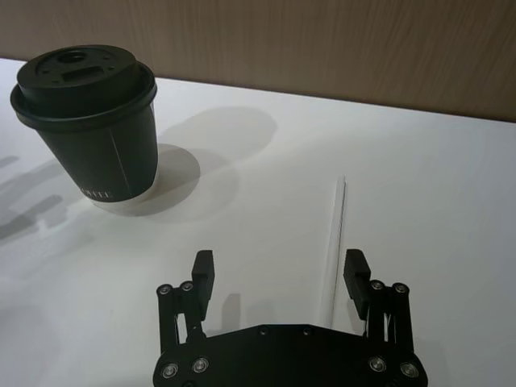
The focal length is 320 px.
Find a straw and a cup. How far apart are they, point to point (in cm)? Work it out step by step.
Straw: at (334, 242), depth ≈ 24.7 cm
Cup: at (89, 129), depth ≈ 19.3 cm
Difference in the image plane ≈ 17.9 cm
Depth difference = 24.7 − 19.3 = 5.4 cm
Straight-line distance = √(difference in the image plane² + depth difference²) = √(17.9² + 5.4²) = 18.7 cm
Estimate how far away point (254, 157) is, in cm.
32.0
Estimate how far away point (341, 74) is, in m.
0.383
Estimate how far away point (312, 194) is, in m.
0.285
